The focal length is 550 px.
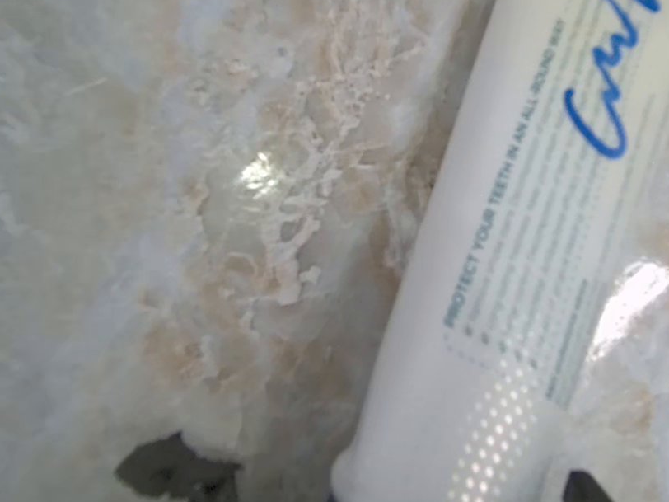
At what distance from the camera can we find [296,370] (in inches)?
4.22

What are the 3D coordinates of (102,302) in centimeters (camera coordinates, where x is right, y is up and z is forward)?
(-4.0, -0.8, 10.6)

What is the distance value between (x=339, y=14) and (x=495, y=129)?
0.126ft

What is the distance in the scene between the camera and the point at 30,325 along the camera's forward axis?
10.6 centimetres

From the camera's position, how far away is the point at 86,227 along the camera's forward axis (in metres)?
0.106

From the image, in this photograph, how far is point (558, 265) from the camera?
0.092m

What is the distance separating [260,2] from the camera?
0.105 m

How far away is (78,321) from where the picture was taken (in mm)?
106

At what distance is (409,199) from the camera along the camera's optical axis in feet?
0.350

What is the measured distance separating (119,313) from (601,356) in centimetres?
9.1

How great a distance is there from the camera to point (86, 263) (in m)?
0.106

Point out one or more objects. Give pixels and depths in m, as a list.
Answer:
- toothpaste tube (556, 156): 0.093 m

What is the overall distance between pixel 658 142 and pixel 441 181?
0.043 m

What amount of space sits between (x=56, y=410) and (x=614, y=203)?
10.3 centimetres

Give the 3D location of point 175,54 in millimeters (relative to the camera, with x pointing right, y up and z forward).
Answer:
(-29, 35, 105)
